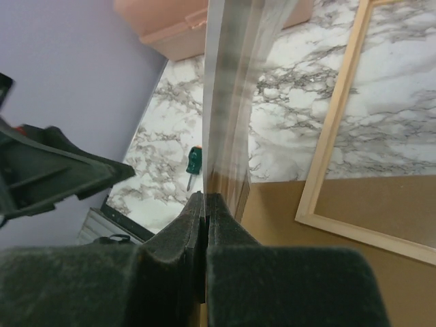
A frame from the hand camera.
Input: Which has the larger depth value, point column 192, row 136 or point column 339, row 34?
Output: point column 192, row 136
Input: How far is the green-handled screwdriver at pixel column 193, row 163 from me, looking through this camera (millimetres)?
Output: 570 mm
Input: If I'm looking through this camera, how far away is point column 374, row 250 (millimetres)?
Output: 361 mm
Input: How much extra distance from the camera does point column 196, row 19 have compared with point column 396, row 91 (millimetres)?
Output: 157 mm
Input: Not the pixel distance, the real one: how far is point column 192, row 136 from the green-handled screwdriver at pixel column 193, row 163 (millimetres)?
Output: 94 mm
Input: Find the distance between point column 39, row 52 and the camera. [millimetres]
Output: 602 mm
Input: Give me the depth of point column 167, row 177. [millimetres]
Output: 637 mm
